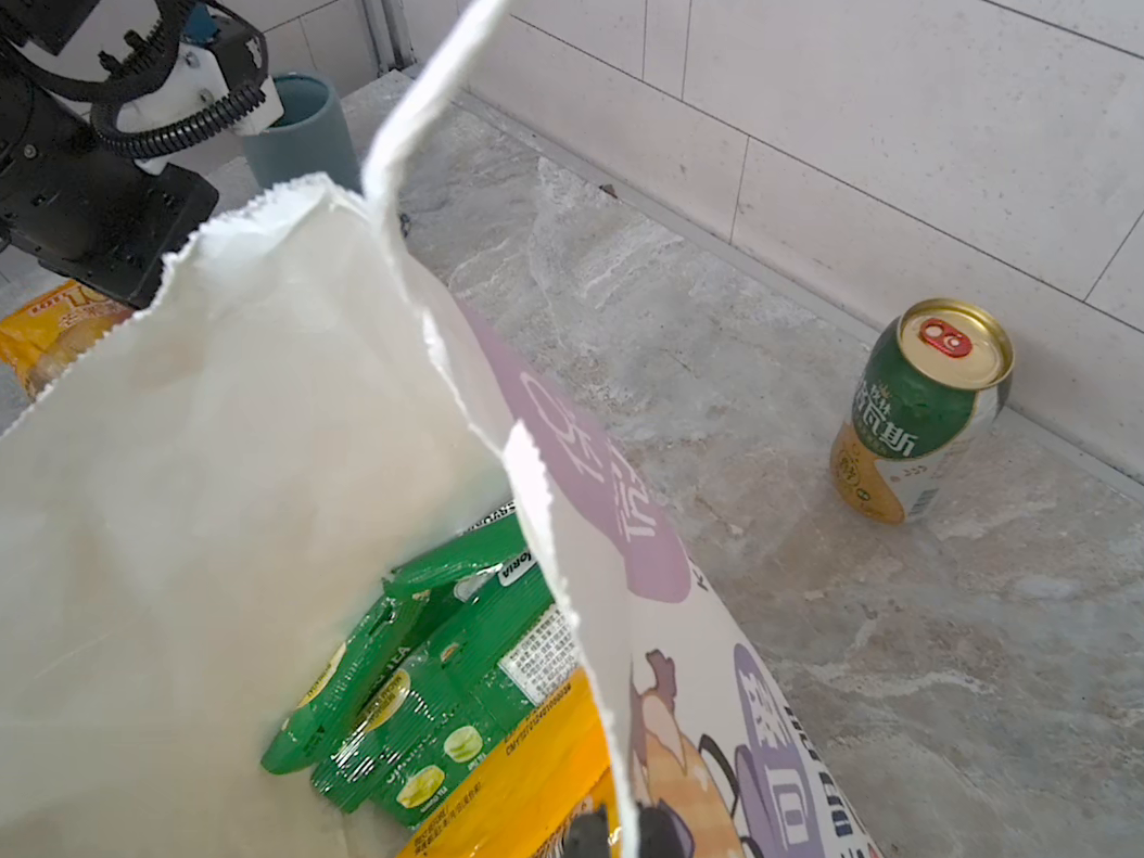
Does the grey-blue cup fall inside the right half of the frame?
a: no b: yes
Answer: a
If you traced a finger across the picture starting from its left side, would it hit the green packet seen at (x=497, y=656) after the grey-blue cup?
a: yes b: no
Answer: a
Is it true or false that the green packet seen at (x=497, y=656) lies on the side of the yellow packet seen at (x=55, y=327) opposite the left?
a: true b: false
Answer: a
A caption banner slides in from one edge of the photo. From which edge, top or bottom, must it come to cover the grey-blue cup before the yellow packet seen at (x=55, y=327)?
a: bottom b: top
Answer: b
